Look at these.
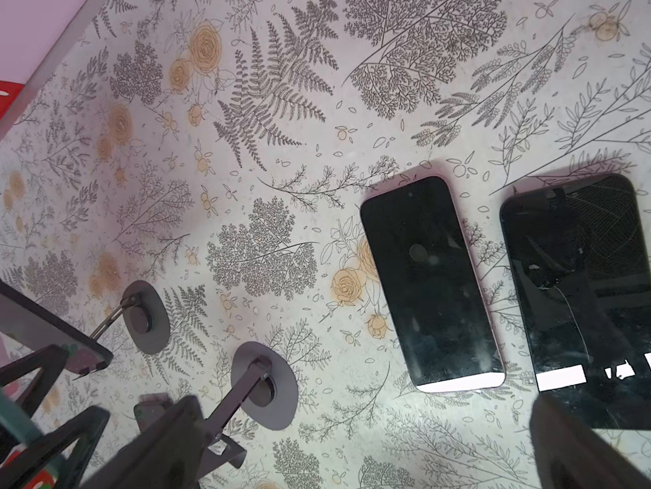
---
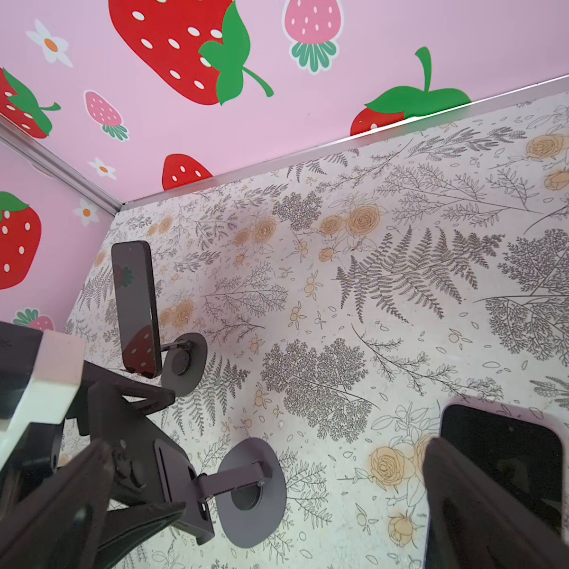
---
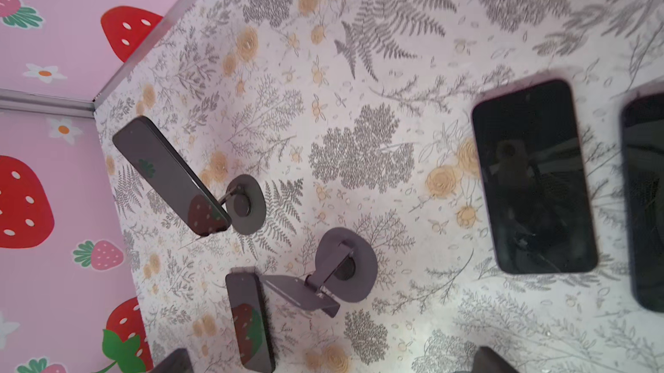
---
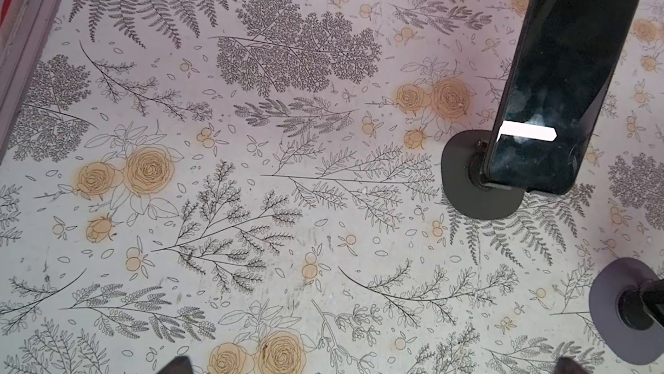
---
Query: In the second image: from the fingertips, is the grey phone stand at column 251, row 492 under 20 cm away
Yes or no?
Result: No.
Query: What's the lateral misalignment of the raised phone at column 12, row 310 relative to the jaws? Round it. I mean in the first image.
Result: Left by 31 cm.
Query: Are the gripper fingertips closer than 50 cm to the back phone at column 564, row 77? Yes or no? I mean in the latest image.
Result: Yes.
